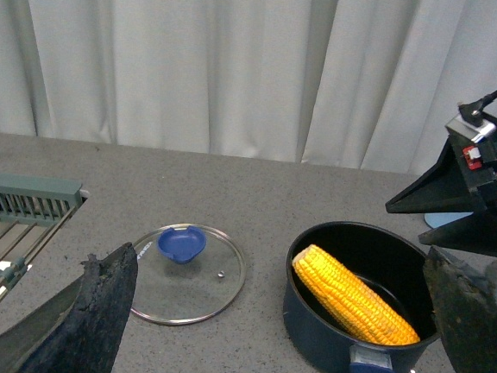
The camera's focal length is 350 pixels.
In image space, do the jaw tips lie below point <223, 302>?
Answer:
No.
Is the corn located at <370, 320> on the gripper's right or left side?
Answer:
right
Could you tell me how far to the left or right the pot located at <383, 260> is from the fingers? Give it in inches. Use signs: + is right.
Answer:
+6.4
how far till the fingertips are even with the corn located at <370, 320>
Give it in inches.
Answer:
5.9
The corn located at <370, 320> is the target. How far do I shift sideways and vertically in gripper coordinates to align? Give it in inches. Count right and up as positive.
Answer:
+4.4, -8.3
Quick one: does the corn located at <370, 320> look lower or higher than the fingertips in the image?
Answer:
Lower.
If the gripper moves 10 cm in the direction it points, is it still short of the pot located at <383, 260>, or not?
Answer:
Yes.
